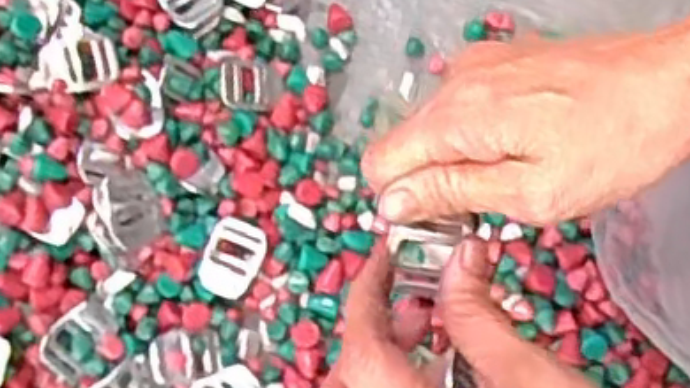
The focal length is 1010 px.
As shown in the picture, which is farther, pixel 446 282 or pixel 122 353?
pixel 122 353

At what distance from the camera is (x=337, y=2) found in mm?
592

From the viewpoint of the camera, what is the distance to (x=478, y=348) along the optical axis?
0.314 m

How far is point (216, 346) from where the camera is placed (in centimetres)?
54.2

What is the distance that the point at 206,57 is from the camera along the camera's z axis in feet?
1.858

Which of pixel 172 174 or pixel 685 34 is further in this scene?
pixel 172 174

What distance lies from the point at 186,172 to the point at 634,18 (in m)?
0.265

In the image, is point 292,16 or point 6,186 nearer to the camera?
point 6,186

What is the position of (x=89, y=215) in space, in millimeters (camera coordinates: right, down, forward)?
(-132, 11, 523)

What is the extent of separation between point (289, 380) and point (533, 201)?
0.842 feet

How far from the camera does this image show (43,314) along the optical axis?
51.3cm

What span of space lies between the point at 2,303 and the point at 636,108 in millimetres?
344

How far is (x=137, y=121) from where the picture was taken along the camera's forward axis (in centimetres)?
52.5

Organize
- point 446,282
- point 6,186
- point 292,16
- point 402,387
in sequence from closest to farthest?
1. point 402,387
2. point 446,282
3. point 6,186
4. point 292,16

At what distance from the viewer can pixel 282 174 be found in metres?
0.551

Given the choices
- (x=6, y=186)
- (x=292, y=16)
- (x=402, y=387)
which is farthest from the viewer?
(x=292, y=16)

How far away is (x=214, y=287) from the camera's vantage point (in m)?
0.536

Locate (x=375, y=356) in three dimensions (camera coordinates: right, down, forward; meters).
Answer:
(0.009, 0.048, 0.298)

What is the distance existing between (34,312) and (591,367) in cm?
28.3

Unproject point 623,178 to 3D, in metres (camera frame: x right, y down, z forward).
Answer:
(0.084, -0.005, 0.300)

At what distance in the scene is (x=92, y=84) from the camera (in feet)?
1.739

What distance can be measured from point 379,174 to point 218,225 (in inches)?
8.65

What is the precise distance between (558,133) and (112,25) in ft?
1.079
